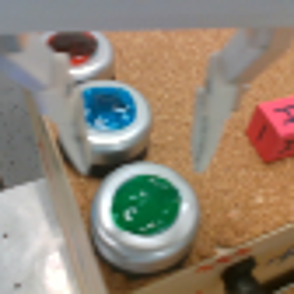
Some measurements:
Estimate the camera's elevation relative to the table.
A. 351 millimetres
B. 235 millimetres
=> B.
